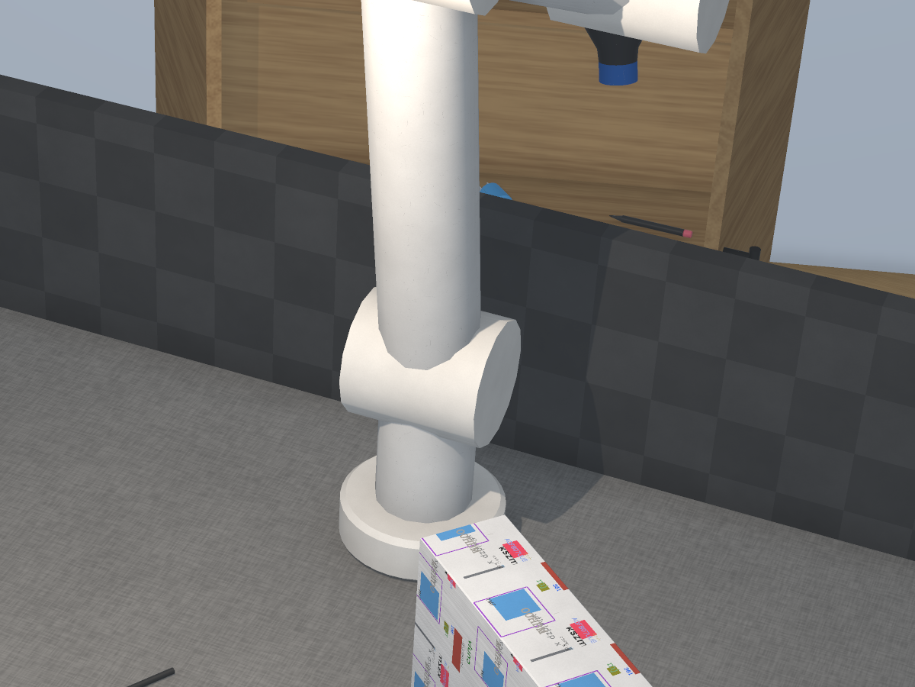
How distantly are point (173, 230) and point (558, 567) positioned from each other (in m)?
0.401

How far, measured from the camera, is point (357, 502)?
5.235ft

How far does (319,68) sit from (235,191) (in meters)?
0.951

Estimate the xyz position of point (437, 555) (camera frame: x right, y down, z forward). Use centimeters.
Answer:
(-1.2, 12.5, 134.0)

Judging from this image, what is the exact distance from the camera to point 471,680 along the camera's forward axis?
4.366 ft

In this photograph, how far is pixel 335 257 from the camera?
5.550ft

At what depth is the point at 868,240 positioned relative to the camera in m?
3.712

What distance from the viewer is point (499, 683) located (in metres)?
1.295

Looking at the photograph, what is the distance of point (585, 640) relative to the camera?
1283mm

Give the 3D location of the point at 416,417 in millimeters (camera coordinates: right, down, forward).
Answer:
(-27, 50, 1523)

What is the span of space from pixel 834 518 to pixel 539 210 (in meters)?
0.309

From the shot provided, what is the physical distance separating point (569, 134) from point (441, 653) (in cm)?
136.3

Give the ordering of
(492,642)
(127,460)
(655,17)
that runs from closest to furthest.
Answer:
(492,642) < (655,17) < (127,460)

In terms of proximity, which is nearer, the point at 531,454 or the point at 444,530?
the point at 444,530

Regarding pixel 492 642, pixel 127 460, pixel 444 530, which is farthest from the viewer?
pixel 127 460

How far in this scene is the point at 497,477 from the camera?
1.689 meters

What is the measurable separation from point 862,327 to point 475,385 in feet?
0.901

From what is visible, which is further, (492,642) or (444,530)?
(444,530)

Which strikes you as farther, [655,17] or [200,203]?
[200,203]

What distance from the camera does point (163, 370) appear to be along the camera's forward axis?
5.843ft

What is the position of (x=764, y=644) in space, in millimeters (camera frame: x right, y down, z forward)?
(209, 205, 1547)

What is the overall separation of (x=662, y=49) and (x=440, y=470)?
1.133 meters

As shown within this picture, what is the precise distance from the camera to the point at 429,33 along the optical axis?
1.318 meters
